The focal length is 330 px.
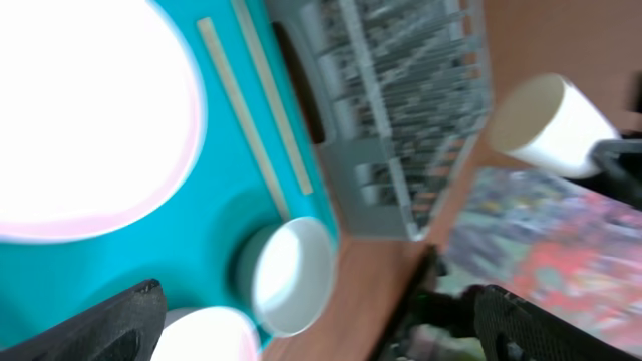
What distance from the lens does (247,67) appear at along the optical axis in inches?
13.45

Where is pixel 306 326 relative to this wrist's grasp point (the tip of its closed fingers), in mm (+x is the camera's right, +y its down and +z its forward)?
(-16, 121, 251)

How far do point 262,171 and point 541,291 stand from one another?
109.8 centimetres

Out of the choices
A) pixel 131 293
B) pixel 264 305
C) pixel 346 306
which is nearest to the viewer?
pixel 131 293

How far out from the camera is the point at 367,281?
0.53 meters

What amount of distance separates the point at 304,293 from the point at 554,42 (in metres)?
0.79

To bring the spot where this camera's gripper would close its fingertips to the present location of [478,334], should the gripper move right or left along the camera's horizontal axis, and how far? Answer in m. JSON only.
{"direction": "right", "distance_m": 0.047}

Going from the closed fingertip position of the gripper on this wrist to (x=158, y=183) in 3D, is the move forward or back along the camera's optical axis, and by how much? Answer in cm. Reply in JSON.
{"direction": "forward", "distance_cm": 16.8}

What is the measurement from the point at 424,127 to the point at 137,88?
0.47 metres

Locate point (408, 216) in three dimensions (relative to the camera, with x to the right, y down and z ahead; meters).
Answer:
(0.111, 0.044, 0.417)

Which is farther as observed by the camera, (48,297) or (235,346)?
(235,346)

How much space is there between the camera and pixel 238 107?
332 mm

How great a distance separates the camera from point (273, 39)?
36.3 centimetres

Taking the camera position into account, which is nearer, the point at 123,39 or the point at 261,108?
the point at 123,39

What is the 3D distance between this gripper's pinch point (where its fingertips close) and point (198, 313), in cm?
19.5

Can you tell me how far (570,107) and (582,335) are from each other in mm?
270

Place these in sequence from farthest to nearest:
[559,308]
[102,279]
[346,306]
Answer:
[559,308], [346,306], [102,279]

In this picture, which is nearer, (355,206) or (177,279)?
(177,279)

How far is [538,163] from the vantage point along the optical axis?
0.30 m

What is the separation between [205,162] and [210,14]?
0.14 m

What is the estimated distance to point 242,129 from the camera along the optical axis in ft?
1.11

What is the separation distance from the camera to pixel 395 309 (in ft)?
1.98

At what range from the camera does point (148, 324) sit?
0.282 feet

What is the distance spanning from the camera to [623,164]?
0.28 metres

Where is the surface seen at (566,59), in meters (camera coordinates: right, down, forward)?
(0.554, -0.277, 0.732)

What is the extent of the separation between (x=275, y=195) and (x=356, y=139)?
0.12 m

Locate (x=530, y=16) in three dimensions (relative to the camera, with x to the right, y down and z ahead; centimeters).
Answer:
(47.2, -37.5, 73.2)
